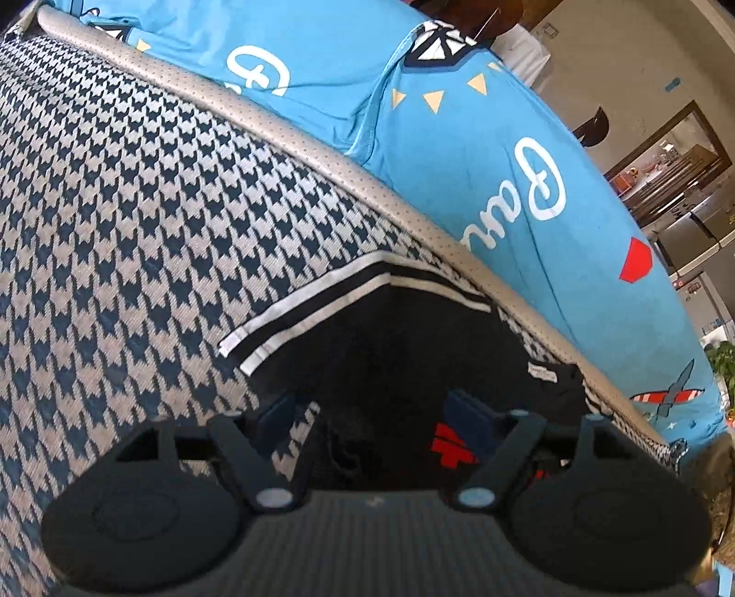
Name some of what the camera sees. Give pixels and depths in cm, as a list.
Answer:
- houndstooth cushion (115,219): 17.6 cm

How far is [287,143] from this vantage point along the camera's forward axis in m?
0.280

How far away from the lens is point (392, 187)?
0.322m

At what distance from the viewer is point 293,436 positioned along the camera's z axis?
7.29 inches

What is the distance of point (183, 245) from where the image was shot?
0.197m

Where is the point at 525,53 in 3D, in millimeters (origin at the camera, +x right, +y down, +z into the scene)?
(727, -1279, 1169)

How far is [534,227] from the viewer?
32.4 centimetres

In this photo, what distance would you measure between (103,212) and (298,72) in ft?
0.714

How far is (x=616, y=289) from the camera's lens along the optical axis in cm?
34.8

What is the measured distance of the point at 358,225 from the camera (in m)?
0.287

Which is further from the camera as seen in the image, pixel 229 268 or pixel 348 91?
pixel 348 91

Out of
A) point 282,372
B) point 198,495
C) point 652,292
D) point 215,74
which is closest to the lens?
point 198,495

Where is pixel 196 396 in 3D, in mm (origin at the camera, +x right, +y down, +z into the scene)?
(-100, 44, 169)

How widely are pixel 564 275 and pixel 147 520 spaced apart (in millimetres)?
408

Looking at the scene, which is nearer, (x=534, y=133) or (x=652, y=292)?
(x=534, y=133)

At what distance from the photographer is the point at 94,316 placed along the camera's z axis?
15.0 centimetres

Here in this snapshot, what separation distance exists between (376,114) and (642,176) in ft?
14.967

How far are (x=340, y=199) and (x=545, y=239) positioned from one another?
218 millimetres
